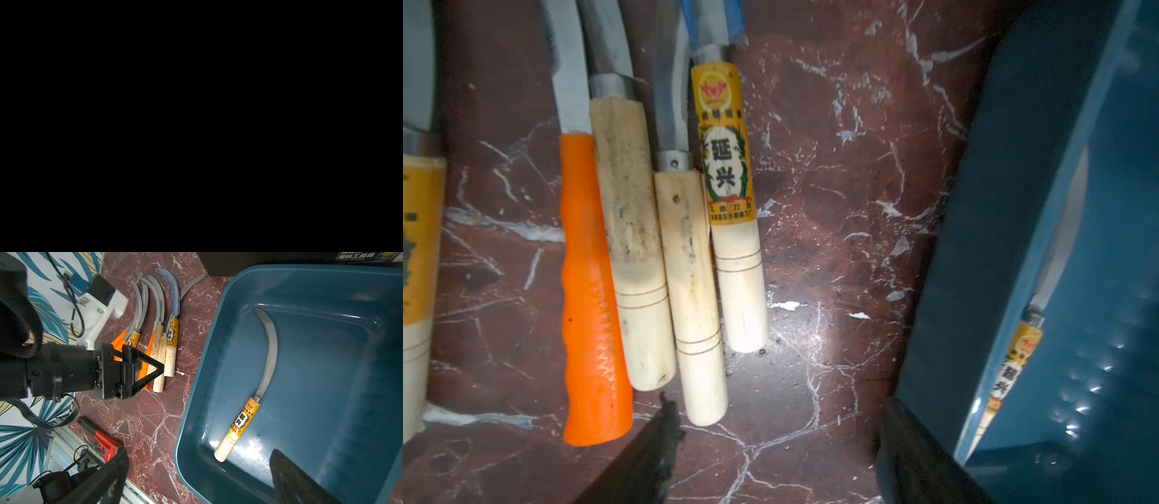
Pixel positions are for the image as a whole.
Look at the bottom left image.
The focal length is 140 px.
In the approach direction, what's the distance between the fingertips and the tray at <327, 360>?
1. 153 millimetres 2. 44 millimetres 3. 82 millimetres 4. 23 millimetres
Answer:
1. 153 millimetres
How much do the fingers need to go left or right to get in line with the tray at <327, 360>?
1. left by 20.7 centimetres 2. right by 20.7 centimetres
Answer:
2. right by 20.7 centimetres
